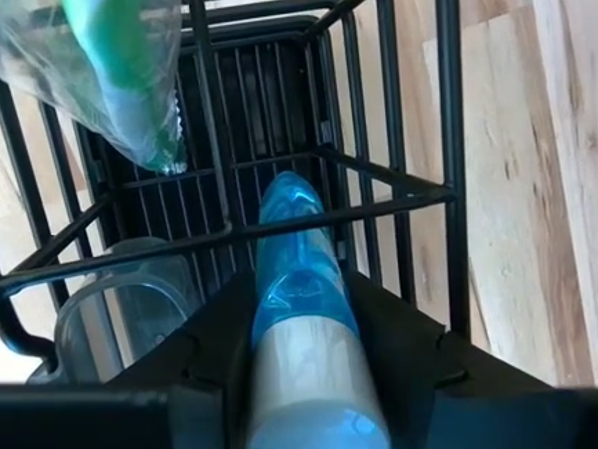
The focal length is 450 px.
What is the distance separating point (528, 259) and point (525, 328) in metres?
0.03

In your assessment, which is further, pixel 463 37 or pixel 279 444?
pixel 463 37

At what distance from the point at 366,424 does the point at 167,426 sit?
0.04m

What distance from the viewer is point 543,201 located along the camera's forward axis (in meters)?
0.18

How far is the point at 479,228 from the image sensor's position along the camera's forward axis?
179 mm

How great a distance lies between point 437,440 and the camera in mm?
61

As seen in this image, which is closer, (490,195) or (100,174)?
(100,174)

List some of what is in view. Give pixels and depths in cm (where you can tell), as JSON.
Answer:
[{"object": "pale cap", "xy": [307, 375], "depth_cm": 6.7}, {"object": "wrapped green toothbrush", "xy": [120, 54]}, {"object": "small blue bottle", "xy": [294, 268]}, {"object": "clear cup", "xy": [120, 306]}]

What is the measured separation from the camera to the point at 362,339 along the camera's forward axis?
8.6 cm

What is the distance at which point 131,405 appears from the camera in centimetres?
3.4

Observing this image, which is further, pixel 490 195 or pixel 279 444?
pixel 490 195

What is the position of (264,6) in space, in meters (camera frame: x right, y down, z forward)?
(-0.011, -0.067, 0.136)

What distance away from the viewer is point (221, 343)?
7.0cm

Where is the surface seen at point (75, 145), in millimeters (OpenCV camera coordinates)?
(-79, -28, 151)

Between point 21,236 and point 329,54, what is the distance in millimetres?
124

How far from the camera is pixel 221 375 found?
0.06 meters

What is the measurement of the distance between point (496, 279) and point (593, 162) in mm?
57

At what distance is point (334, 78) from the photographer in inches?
5.94
